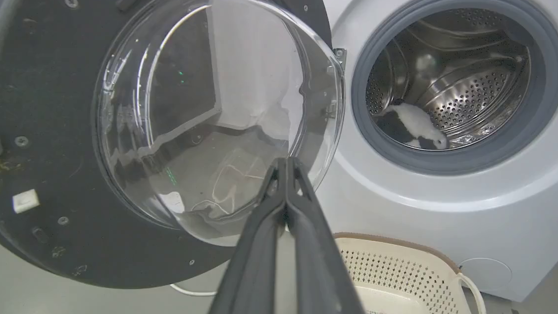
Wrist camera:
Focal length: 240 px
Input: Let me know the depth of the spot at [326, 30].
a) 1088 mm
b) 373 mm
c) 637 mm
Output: b
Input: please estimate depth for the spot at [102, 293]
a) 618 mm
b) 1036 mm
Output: a
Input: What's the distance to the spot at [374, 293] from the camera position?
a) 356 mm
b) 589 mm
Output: b
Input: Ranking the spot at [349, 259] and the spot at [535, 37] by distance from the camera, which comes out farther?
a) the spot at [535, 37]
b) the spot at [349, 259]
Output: b
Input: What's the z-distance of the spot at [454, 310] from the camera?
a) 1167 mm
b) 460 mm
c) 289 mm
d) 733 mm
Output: b
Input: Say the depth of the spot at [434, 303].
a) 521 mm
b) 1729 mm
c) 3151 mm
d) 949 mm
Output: a
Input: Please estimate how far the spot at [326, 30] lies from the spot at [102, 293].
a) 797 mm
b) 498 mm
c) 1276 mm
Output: a
